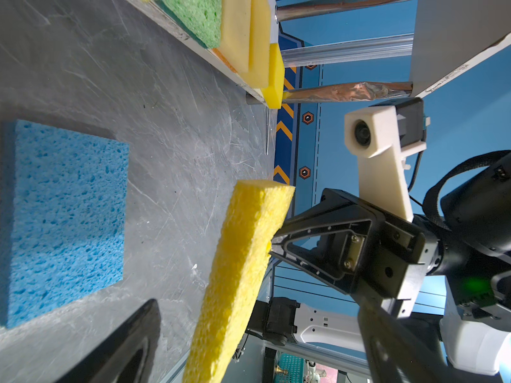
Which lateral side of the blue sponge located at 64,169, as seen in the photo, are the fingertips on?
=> right
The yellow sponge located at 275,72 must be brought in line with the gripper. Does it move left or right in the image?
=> left
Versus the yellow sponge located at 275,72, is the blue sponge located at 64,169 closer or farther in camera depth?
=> closer
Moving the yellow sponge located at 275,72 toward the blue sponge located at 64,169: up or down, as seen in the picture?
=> down
